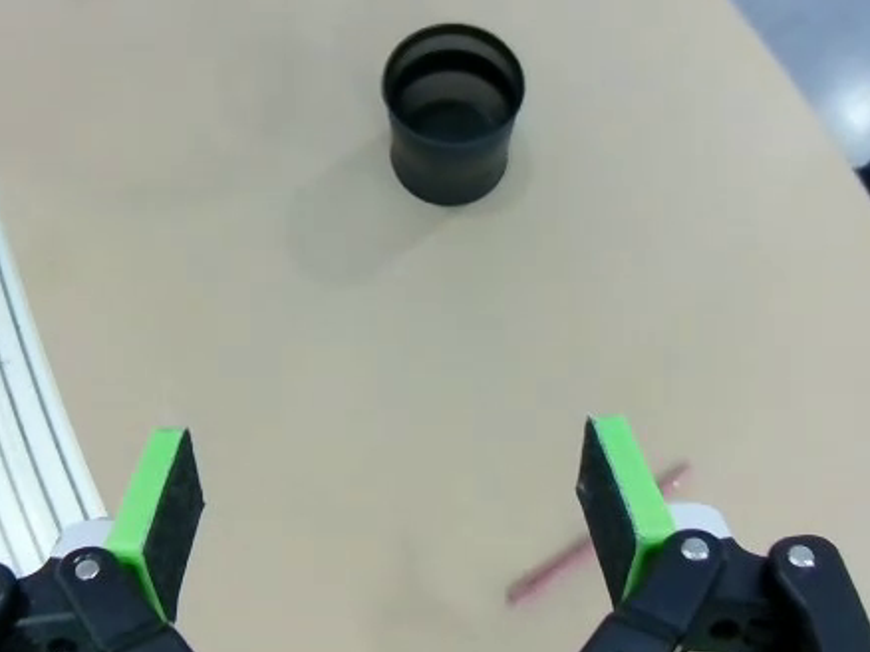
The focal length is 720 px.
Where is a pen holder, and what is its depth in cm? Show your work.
Pixel: (449, 80)
Opposite edges: (425, 199), (468, 25)
Span in the image = √((468 - 425)² + (199 - 25)²) = 179 px
True span ≈ 11.7 cm
Depth = focal length × true span / span in the image = 720 × 11.7 / 179 = 47.1 cm
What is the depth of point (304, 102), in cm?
52.4
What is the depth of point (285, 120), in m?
0.521
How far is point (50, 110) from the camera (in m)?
0.540
